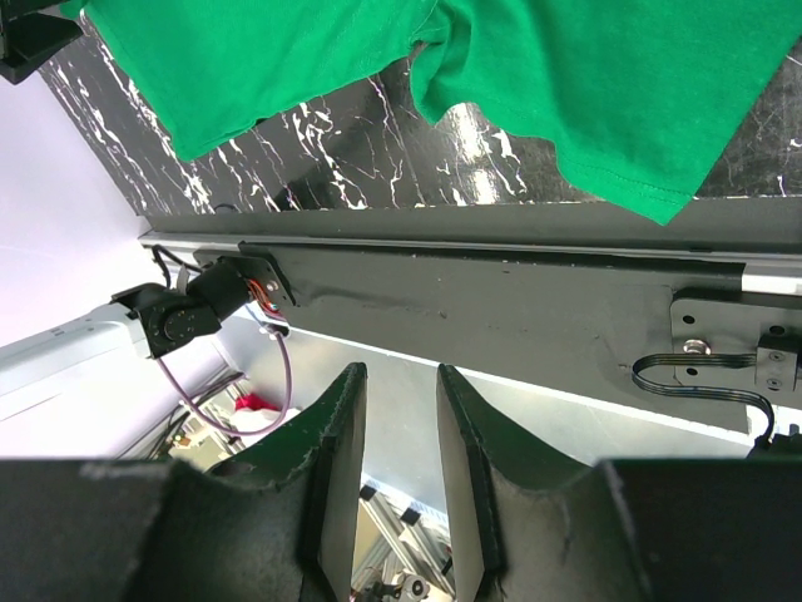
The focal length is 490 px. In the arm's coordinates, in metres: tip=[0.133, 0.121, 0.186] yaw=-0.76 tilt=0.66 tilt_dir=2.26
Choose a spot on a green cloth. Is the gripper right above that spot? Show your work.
Green cloth: pixel (642, 88)
Spot straight below the gripper: (604, 157)
Gap right in the image ≈ 0.006 m
Gap up in the image ≈ 0.032 m
Image right, in the arm's axes = (cos(yaw), sin(yaw)) = (cos(-0.76), sin(-0.76)) = (0.725, -0.689)
Image up, in the arm's axes = (-sin(yaw), cos(yaw)) = (0.689, 0.725)
Move = gap right × image right + gap up × image up = 0.006 × (0.725, -0.689) + 0.032 × (0.689, 0.725) = (0.026, 0.019) m
New position = tip + move = (0.133, 0.121) + (0.026, 0.019) = (0.159, 0.140) m
Distance to move = √(0.026² + 0.019²) = 0.032 m
Lined up (within 0.02 m)? 0.032 ≥ 0.02, so no
